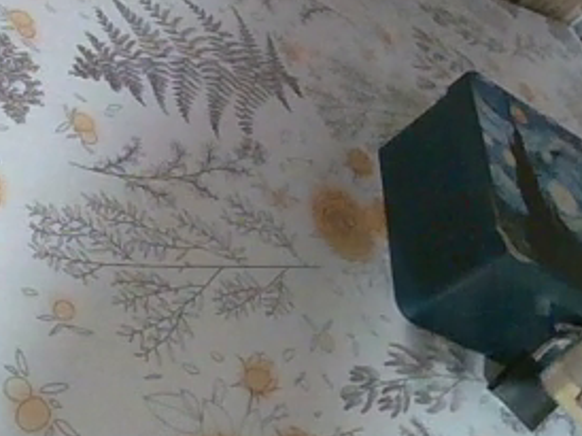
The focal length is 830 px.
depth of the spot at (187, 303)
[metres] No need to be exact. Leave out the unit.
0.35
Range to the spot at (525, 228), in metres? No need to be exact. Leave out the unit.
0.41
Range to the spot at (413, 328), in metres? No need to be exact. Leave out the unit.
0.44
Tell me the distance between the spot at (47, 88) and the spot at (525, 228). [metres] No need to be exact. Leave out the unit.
0.24
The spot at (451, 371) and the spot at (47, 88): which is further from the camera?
spot at (451, 371)
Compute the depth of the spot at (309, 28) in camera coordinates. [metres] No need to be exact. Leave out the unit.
0.53
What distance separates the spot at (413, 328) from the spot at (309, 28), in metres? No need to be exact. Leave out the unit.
0.21
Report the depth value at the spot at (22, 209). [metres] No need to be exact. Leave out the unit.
0.32
